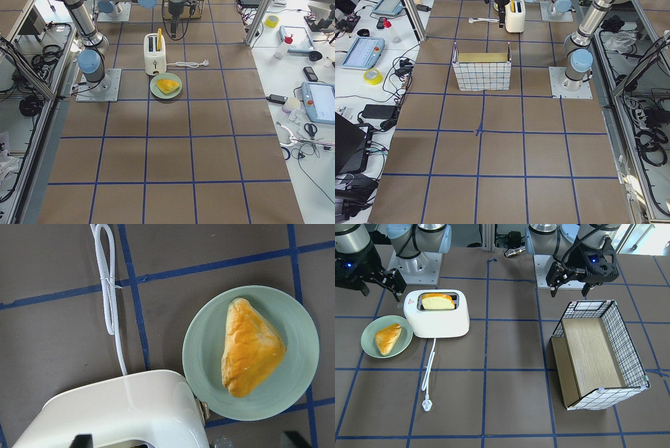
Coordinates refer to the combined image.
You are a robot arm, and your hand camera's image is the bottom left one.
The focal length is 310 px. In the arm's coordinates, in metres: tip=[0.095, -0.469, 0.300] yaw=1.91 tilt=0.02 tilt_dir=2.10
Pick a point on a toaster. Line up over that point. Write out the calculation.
Toaster: pixel (121, 428)
Where the gripper would land: (167, 348)
Gap right in the image ≈ -0.053 m
Gap up in the image ≈ -0.057 m
Image right, in the arm's axes = (cos(yaw), sin(yaw)) = (cos(1.91), sin(1.91)) = (-0.333, 0.943)
Image up, in the arm's axes = (-sin(yaw), cos(yaw)) = (-0.943, -0.333)
Move = gap right × image right + gap up × image up = -0.053 × (-0.333, 0.943) + (-0.057) × (-0.943, -0.333) = (0.071, -0.031) m
New position = tip + move = (0.095, -0.469) + (0.071, -0.031) = (0.166, -0.500) m
Distance to move = √(0.071² + (-0.031)²) = 0.077 m
Lined up before moving (within 0.02 m)? 0.077 ≥ 0.02, so no
